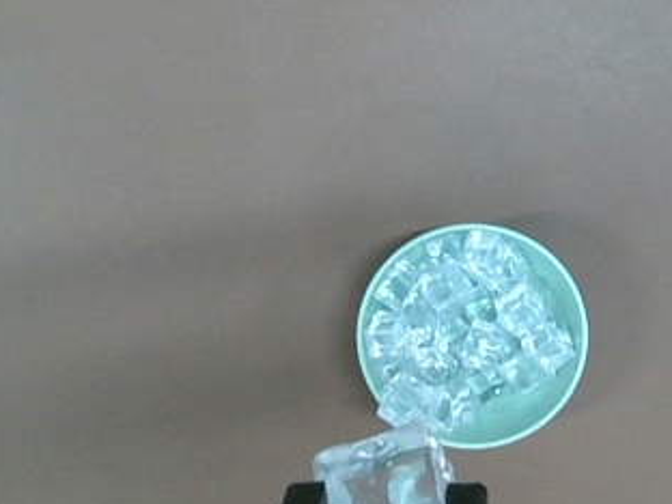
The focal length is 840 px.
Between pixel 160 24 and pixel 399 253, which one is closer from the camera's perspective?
pixel 399 253

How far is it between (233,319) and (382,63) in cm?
19.0

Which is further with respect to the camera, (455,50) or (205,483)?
(205,483)

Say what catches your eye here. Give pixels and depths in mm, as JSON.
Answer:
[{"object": "bowl", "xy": [574, 352], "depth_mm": 481}]

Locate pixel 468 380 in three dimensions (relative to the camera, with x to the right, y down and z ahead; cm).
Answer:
(8.1, 7.8, 50.4)

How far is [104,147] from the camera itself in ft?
1.796

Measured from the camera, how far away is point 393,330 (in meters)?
0.501

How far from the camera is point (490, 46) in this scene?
1.644 feet

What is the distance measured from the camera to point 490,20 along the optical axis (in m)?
0.499

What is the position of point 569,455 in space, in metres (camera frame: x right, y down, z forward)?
(0.154, 0.134, 0.537)

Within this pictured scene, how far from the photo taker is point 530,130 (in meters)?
0.506

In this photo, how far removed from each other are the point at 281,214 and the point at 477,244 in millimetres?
129

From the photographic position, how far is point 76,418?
58.2 cm

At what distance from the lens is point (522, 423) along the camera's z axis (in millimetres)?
489

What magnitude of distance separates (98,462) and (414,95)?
322mm

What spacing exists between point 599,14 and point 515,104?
2.94 inches

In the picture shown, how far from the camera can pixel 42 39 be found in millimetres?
542

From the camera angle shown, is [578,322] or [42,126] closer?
[578,322]
